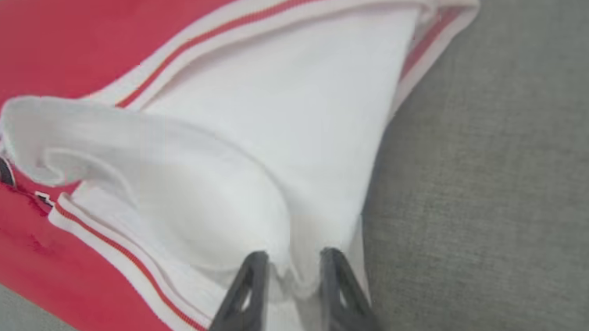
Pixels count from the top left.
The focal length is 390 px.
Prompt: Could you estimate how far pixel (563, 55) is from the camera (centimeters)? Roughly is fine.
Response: Roughly 11 cm from the viewpoint.

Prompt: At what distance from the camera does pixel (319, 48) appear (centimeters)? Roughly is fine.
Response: Close to 12 cm.

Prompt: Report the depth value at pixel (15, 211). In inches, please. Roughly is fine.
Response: That's 7 in.

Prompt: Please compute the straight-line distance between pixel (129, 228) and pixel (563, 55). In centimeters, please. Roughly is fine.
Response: Best guess: 16 cm.

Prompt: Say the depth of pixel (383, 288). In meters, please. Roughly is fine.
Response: I'd estimate 0.11 m.

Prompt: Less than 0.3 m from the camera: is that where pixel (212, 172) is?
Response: yep

